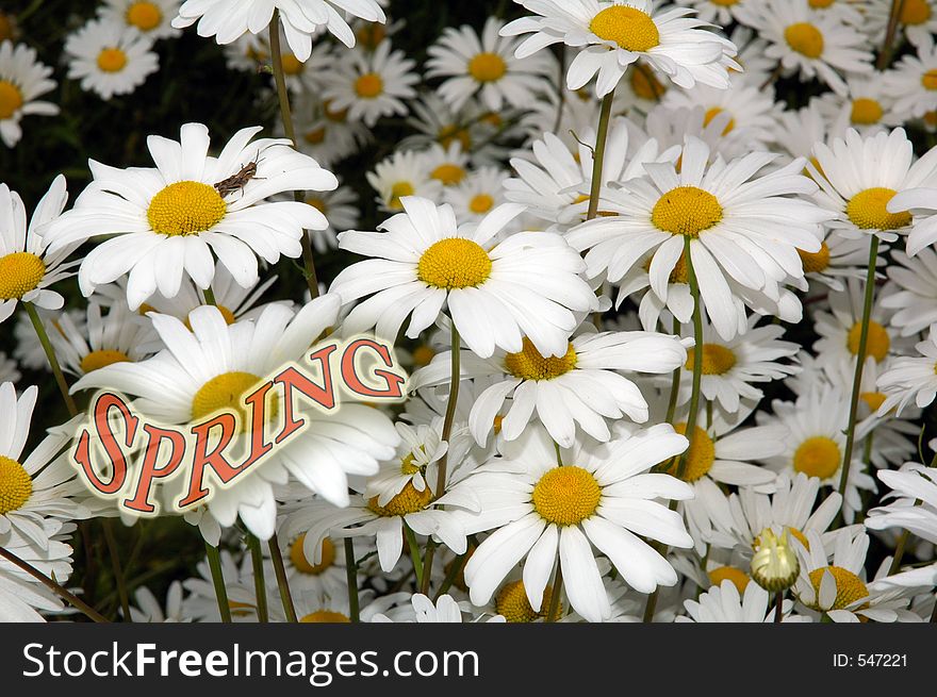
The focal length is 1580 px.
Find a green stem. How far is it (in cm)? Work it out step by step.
Pixel: (292, 137)
Edge pixels: (275, 10), (315, 297)
Size in the image = √((315 − 275)² + (297 − 10)²) = 290 px
Physical size ≈ 6.4 cm
Distance = focal length × physical size ÷ size in the image = 1580 × 6.4 ÷ 290 = 34.9 cm
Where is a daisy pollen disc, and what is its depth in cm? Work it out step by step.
Pixel: (185, 209)
Edge pixels: (147, 215), (226, 203)
Size in the image = √((226 − 147)² + (215 − 203)²) = 80 px
Physical size ≈ 1.6 cm
Distance = focal length × physical size ÷ size in the image = 1580 × 1.6 ÷ 80 = 31.6 cm
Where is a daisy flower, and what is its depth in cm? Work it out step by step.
Pixel: (232, 375)
Edge pixels: (152, 320), (373, 470)
Size in the image = √((373 − 152)² + (470 − 320)²) = 267 px
Physical size ≈ 5.1 cm
Distance = focal length × physical size ÷ size in the image = 1580 × 5.1 ÷ 267 = 30.2 cm
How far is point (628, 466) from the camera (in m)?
0.34
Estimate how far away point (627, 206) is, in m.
0.36
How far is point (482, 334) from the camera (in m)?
0.31
